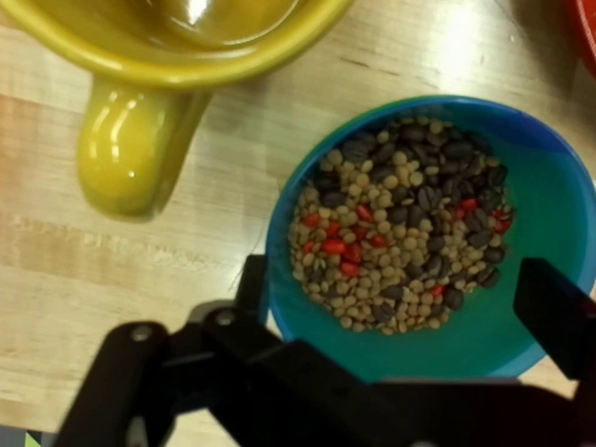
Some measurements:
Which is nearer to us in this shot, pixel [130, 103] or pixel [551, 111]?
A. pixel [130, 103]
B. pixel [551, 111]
A
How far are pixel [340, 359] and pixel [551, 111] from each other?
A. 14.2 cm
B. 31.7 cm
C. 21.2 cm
A
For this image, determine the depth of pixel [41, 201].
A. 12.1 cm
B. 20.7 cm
B
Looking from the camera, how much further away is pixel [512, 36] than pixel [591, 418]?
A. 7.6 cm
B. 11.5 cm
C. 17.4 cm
B
